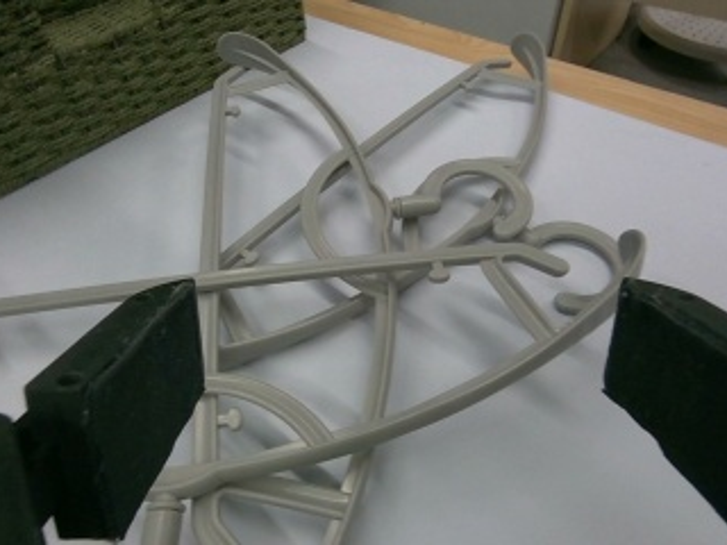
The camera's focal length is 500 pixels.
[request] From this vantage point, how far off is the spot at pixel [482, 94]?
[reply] 40.3cm
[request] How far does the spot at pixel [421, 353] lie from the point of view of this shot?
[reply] 24.7cm
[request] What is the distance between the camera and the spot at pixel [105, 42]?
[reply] 34.8cm
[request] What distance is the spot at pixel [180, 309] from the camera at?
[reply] 8.6cm
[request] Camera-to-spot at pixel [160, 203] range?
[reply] 33.2cm
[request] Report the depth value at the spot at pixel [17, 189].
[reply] 34.8cm
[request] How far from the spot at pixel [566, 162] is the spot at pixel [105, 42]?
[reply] 33.5cm
